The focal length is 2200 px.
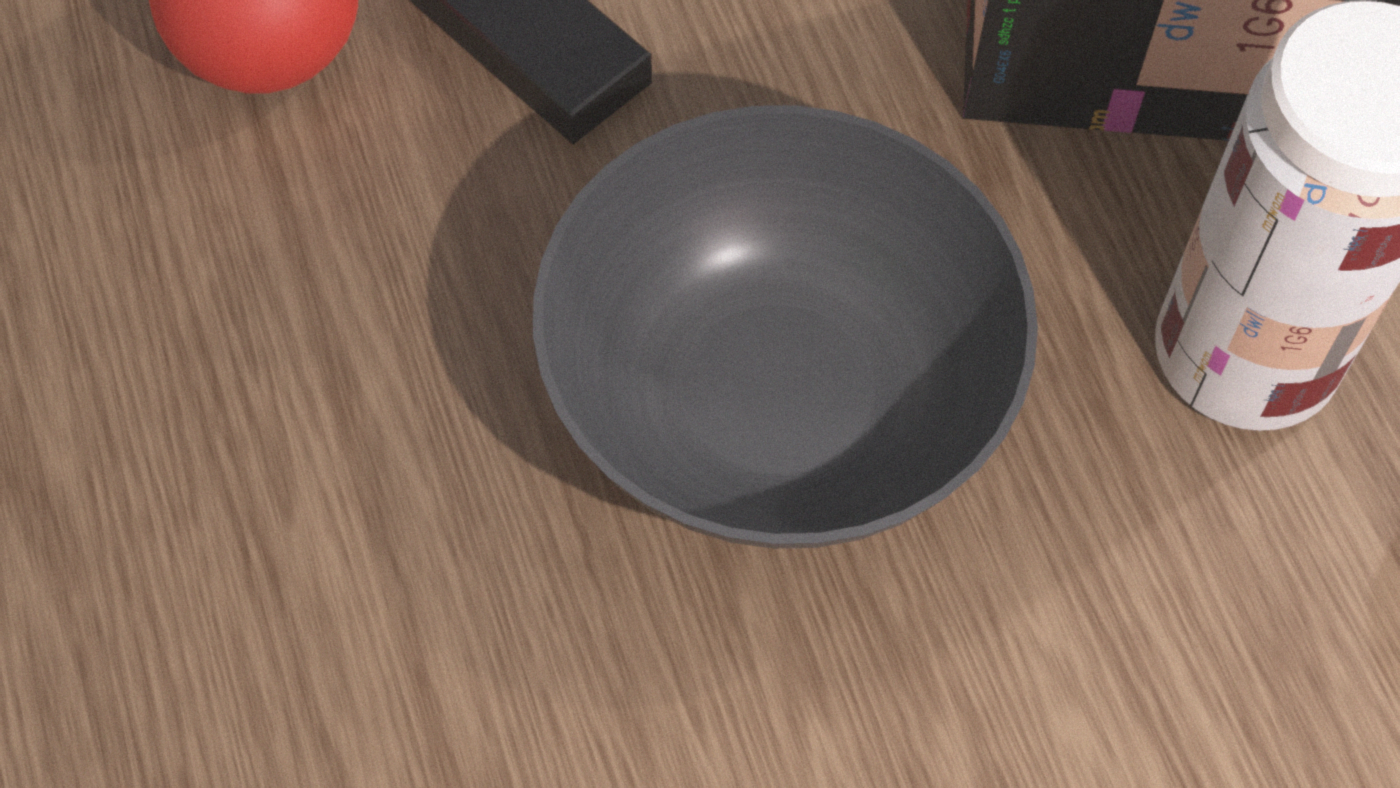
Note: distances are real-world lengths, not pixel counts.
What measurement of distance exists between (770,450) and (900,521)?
0.07m

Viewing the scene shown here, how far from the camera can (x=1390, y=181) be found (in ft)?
1.86

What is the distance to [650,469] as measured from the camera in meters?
0.67

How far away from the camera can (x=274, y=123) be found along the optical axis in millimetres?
741

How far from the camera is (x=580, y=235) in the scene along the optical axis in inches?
26.46

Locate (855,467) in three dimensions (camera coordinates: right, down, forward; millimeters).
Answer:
(48, 23, 679)

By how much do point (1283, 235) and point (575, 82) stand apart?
246 mm

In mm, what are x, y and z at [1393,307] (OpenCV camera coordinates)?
(225, -28, 715)

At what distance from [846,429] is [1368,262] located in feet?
0.55

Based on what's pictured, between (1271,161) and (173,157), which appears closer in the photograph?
(1271,161)

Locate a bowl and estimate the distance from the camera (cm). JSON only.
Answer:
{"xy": [784, 326], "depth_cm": 70.3}

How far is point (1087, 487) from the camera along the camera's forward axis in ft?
2.24

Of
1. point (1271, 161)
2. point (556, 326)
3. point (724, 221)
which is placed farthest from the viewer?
point (724, 221)

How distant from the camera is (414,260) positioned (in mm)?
717

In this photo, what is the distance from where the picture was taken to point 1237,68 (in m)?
0.71

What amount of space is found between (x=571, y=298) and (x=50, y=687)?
0.631ft

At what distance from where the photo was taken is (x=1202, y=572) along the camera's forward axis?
67.0 centimetres
